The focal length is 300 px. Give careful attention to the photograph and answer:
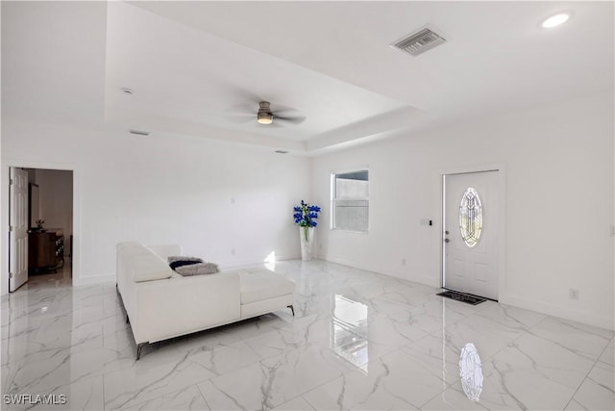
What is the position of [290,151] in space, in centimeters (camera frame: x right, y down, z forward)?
(-37, -120, 661)

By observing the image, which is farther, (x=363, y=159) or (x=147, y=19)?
(x=363, y=159)

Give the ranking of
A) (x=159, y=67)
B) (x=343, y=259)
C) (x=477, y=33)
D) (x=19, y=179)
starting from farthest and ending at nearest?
(x=343, y=259) > (x=19, y=179) > (x=159, y=67) > (x=477, y=33)

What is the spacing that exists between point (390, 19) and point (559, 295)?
369 centimetres

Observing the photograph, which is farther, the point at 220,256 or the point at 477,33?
the point at 220,256

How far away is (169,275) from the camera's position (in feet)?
9.05

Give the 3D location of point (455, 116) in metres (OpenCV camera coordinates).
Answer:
(2.07, -1.23, 4.13)

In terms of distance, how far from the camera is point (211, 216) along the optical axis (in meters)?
6.17

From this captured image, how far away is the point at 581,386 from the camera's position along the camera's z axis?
7.14 ft

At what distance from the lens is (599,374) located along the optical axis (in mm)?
2324

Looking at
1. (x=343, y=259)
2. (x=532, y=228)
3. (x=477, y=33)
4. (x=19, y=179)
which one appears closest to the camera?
(x=477, y=33)

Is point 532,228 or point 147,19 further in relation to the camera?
point 532,228

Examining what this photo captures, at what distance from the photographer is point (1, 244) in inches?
171

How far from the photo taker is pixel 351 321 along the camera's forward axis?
3373 mm

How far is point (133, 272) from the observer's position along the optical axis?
2684 millimetres

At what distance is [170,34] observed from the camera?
96.9 inches

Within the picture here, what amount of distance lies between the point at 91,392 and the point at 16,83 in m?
3.04

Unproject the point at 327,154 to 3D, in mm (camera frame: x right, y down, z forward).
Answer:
(462, -1195, 6961)

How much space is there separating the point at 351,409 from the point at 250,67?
309cm

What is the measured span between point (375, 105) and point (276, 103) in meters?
1.42

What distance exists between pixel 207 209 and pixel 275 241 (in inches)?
70.1

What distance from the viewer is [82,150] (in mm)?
4883

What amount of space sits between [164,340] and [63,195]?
271 inches
